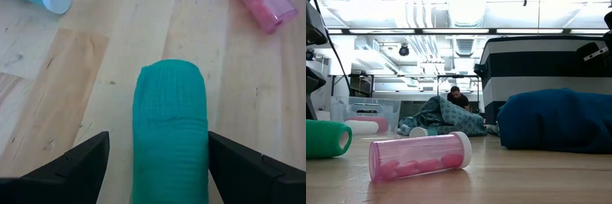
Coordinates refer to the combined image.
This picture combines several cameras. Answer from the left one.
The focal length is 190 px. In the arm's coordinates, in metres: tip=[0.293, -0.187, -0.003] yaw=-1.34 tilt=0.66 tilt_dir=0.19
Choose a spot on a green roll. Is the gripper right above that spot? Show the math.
Green roll: pixel (170, 127)
Spot straight below the gripper: (157, 138)
Error right in the picture: about 0.005 m
Error up in the picture: about 0.004 m
Picture right, in the arm's axes = (cos(yaw), sin(yaw)) = (cos(-1.34), sin(-1.34)) = (0.229, -0.973)
Picture up, in the arm's axes = (-sin(yaw), cos(yaw)) = (0.973, 0.229)
Move = error right * picture right + error up * picture up = 0.005 * (0.229, -0.973) + 0.004 * (0.973, 0.229) = (0.005, -0.004) m
Target = tip + move = (0.293, -0.187) + (0.005, -0.004) = (0.298, -0.191) m
Distance to move = sqrt(0.005^2 + (-0.004)^2) = 0.006 m
Lined up (within 0.02 m)? 0.006 < 0.02, so yes
